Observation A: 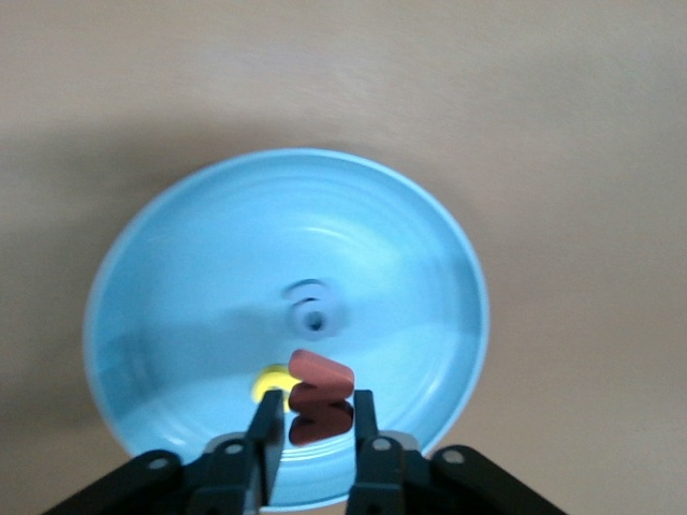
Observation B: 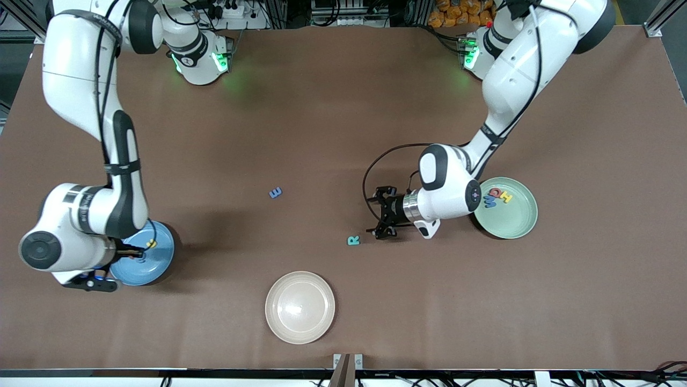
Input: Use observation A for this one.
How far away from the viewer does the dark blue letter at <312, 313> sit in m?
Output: roughly 0.221 m
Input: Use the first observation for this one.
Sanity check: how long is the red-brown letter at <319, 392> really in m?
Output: roughly 0.031 m
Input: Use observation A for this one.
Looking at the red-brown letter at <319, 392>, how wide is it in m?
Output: roughly 0.021 m
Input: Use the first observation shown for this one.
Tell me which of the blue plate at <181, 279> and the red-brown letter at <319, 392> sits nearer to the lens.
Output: the red-brown letter
